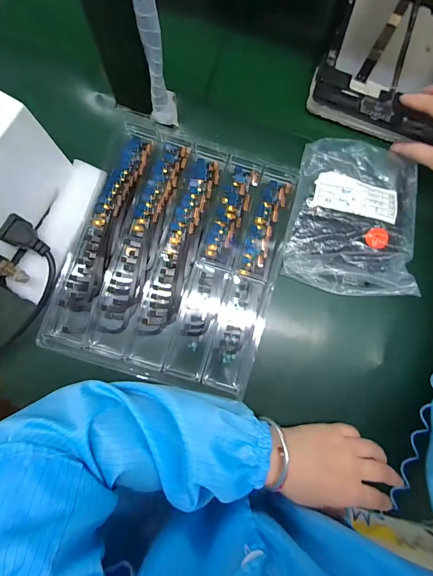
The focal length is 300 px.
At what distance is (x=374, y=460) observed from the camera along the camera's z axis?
0.985 feet

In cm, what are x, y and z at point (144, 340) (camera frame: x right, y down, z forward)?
(-7.5, 5.6, 31.5)

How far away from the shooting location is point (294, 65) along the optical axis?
37.3 cm

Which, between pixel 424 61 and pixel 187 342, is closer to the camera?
pixel 187 342

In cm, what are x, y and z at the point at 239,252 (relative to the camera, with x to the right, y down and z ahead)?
(2.6, -4.0, 34.1)

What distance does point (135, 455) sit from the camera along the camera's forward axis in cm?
24.8

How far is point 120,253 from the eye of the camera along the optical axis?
12.63 inches

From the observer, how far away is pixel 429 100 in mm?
319

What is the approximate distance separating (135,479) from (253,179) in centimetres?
32.3

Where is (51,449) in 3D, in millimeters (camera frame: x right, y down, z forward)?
(-125, 123, 227)

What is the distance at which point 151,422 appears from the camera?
0.840 feet

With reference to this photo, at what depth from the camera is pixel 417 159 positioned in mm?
340

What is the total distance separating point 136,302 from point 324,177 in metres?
0.250

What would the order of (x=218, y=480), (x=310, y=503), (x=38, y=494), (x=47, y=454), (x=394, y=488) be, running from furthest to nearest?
1. (x=394, y=488)
2. (x=310, y=503)
3. (x=218, y=480)
4. (x=47, y=454)
5. (x=38, y=494)

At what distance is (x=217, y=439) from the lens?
0.254 meters

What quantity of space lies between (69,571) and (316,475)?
20.7 centimetres

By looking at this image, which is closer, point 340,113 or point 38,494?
point 38,494

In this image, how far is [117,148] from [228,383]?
0.943 feet

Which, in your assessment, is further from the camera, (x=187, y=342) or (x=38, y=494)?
(x=187, y=342)

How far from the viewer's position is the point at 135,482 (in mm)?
245

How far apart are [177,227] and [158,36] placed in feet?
0.542

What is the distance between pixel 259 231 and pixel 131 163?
164mm

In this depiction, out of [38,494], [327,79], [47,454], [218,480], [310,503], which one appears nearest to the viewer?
[38,494]
